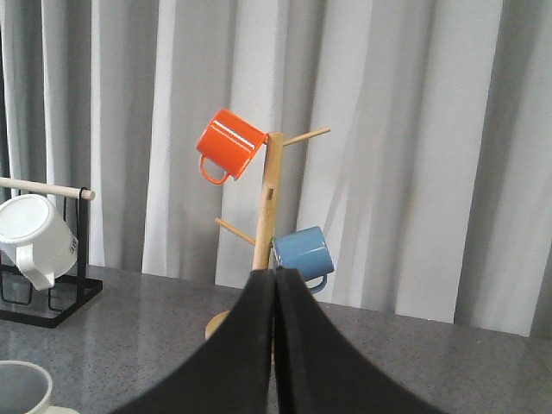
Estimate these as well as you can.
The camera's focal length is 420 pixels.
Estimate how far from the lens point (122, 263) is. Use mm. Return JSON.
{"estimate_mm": 803}
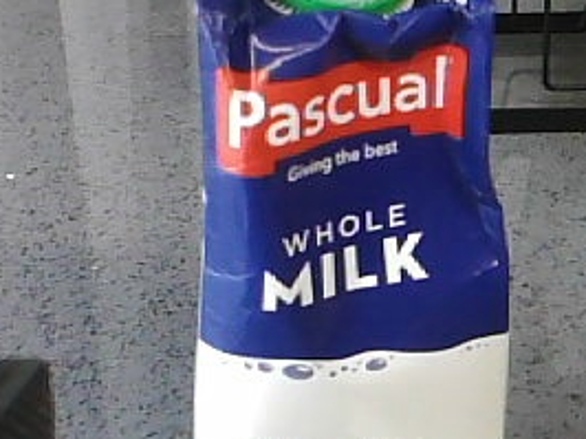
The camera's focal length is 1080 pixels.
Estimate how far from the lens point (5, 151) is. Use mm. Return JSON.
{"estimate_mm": 533}
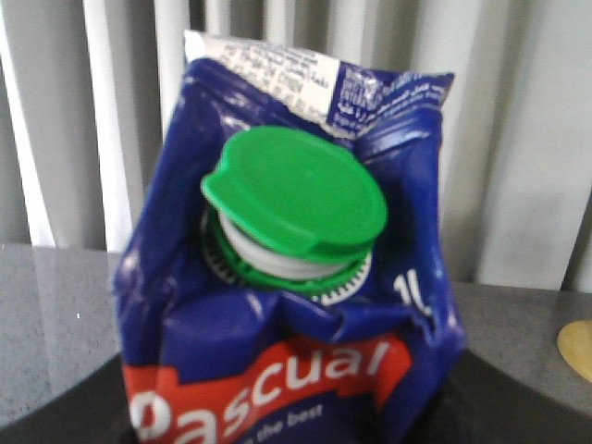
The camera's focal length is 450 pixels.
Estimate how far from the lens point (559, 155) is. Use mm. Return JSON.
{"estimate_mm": 553}
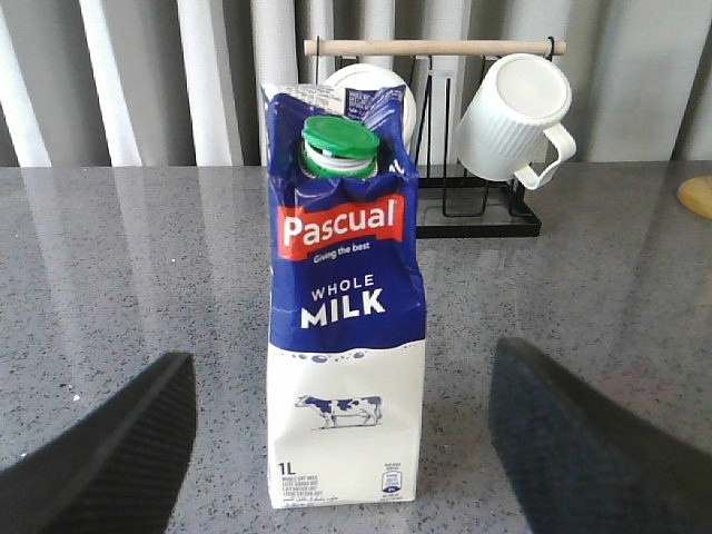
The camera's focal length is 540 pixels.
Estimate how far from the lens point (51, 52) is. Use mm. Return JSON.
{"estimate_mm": 656}
